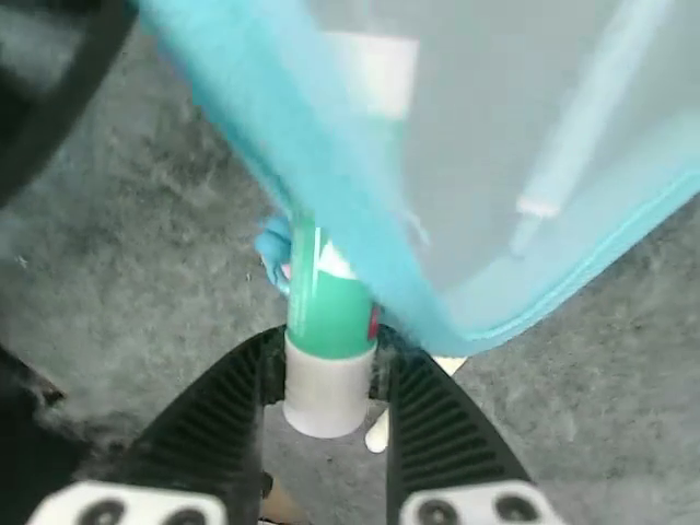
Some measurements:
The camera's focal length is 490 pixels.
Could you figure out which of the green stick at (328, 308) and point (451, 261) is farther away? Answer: That's point (451, 261).
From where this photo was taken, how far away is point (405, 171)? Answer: I'd estimate 17.3 cm.
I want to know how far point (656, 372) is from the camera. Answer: Maybe 22.1 cm.
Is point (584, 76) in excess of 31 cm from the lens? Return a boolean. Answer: False
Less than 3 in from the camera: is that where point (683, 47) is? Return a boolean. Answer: False
